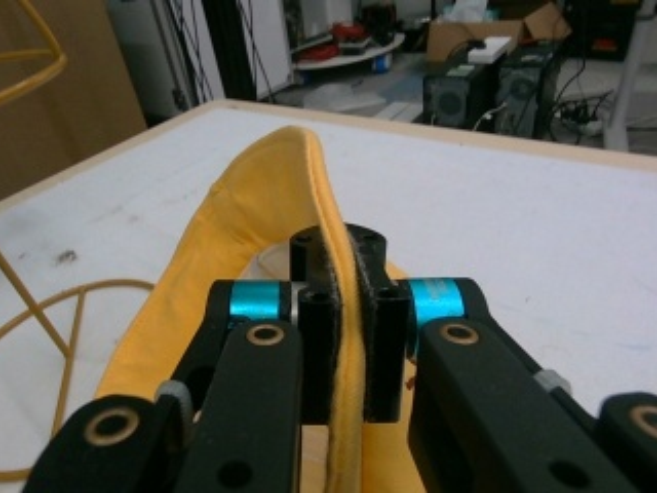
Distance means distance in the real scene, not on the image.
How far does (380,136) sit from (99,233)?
316 mm

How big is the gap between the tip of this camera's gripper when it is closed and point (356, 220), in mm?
268

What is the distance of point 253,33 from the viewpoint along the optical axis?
2248 millimetres

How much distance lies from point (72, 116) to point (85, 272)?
168.2cm

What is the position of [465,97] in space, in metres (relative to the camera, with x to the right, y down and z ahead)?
(0.453, -0.499, 1.537)

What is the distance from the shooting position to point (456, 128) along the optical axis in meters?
1.617

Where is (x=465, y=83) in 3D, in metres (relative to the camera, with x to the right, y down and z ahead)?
(0.446, -0.539, 1.513)

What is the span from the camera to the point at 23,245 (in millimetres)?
416

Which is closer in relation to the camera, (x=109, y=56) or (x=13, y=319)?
(x=13, y=319)

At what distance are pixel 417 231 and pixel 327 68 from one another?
3013 millimetres

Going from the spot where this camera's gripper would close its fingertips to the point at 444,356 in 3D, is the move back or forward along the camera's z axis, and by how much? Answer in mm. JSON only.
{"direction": "back", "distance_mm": 46}

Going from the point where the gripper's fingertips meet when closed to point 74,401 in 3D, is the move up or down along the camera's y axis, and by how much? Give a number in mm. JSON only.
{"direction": "down", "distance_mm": 88}

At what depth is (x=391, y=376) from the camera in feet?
0.288

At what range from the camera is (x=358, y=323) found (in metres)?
0.088

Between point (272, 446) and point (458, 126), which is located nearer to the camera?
point (272, 446)

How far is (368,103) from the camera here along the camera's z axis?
247.9cm

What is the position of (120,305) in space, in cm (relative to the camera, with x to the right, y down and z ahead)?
(-15.8, 4.4, 32.5)

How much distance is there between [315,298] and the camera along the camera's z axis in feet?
0.282

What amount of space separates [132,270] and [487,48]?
166.1 cm

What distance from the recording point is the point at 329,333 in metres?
0.086

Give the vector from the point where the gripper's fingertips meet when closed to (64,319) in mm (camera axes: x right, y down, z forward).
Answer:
(-197, 49, 205)

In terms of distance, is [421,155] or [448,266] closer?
[448,266]

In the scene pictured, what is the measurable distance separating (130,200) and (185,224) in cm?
10.3

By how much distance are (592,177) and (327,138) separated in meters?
0.268

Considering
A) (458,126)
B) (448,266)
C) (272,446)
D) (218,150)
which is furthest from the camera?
(458,126)

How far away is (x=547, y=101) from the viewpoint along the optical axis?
1725mm

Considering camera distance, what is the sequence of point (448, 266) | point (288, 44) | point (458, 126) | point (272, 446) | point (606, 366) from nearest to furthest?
point (272, 446), point (606, 366), point (448, 266), point (458, 126), point (288, 44)
